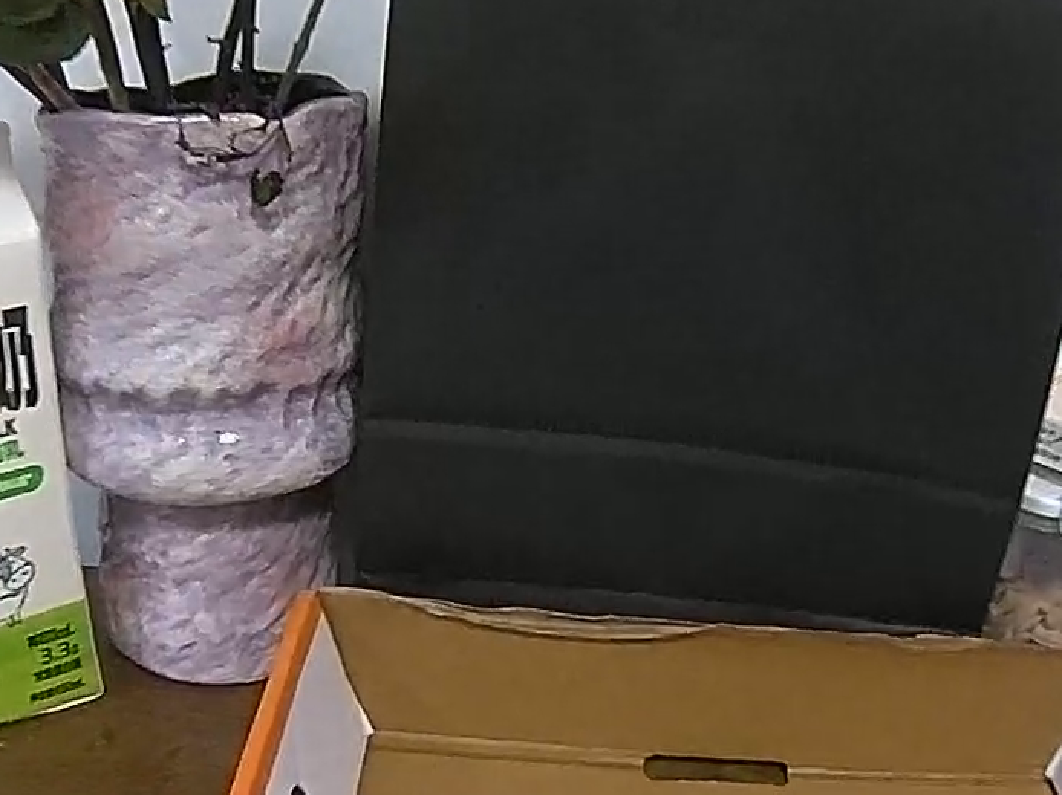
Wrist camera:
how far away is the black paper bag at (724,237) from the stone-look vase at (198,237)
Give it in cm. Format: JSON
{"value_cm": 17.8}
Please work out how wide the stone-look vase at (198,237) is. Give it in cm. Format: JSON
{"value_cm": 10.9}
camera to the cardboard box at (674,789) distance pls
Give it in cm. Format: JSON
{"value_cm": 43.0}
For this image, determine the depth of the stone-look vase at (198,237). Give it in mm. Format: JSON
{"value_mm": 366}
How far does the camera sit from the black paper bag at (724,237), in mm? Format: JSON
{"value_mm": 372}
